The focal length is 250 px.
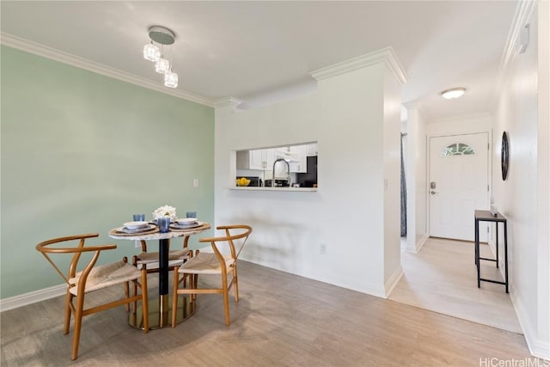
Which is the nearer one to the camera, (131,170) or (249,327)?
(249,327)

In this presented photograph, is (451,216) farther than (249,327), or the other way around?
(451,216)

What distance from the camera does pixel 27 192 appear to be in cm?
239

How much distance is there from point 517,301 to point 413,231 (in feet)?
6.34

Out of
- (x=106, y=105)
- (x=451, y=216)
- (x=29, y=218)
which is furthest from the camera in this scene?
(x=451, y=216)

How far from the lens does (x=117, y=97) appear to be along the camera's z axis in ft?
9.81

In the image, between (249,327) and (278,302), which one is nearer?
(249,327)

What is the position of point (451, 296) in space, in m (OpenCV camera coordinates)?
(1.79, 1.14, 2.54)

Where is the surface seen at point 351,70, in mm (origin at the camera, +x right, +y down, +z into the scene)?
(814, -1206, 2684)

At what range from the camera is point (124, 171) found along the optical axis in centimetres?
305

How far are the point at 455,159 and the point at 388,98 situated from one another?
328cm

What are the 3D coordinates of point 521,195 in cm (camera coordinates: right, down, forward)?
(206, 10, 209)

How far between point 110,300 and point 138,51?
8.11ft

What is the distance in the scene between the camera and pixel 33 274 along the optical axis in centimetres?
242

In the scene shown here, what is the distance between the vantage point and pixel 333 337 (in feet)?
6.19

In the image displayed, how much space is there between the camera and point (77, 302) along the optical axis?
65.3 inches

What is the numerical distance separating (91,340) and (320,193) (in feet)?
7.89

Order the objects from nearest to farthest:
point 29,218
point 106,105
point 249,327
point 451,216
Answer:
point 249,327, point 29,218, point 106,105, point 451,216

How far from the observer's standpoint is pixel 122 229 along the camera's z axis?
6.89 ft

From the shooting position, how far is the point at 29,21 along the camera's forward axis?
2.07 m

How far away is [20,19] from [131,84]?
44.3 inches

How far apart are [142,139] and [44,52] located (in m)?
1.19

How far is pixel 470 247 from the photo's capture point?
4.40m
